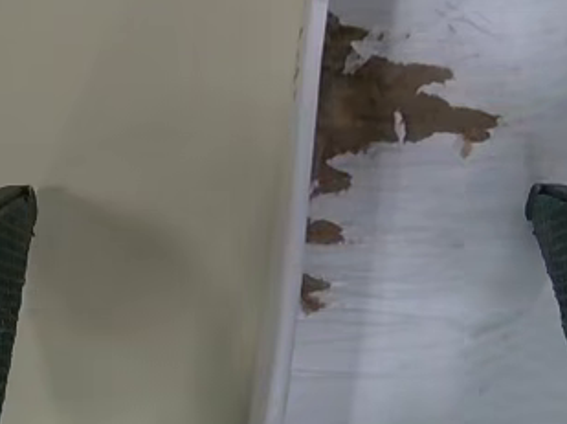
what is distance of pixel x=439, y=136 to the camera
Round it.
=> Roughly 12 centimetres.
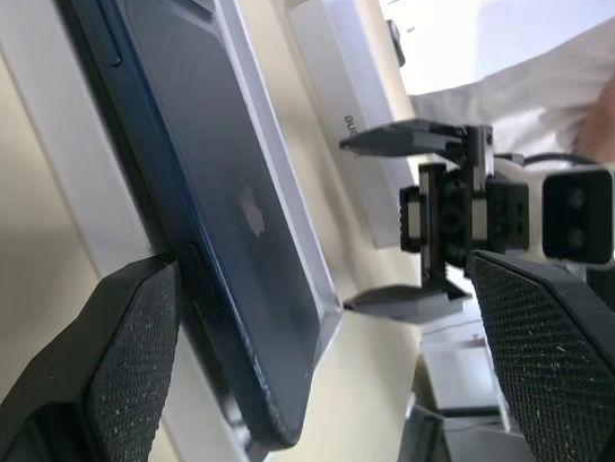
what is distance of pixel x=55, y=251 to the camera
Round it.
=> Roughly 11 centimetres.
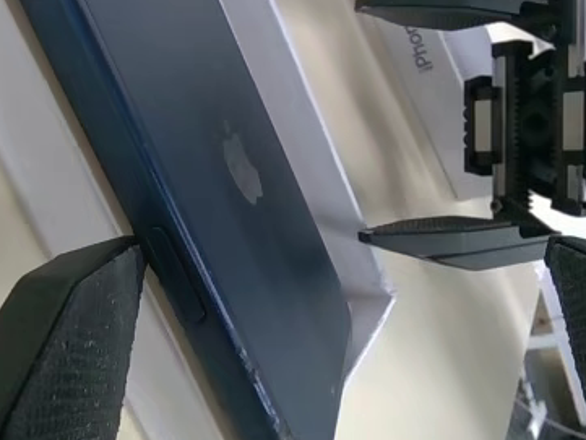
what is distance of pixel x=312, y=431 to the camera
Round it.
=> Roughly 13 centimetres.
